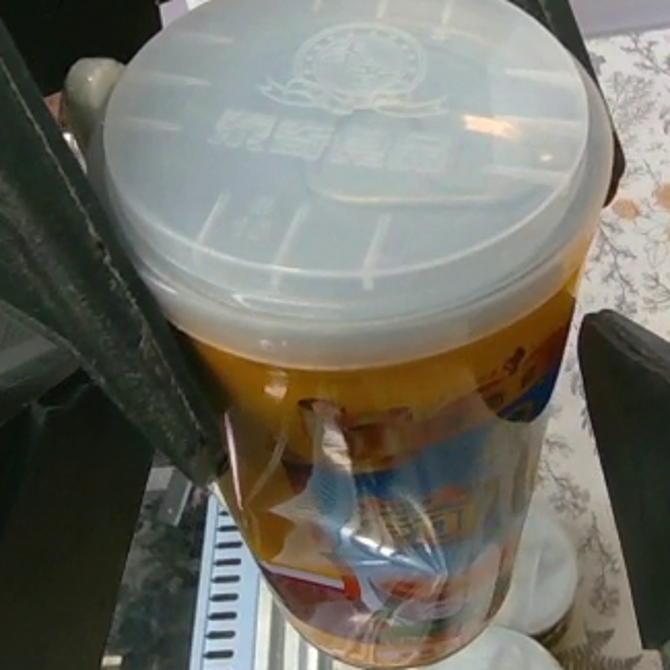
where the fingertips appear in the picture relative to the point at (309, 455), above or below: above
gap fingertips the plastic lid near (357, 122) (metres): 0.065
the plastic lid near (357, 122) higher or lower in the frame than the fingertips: higher
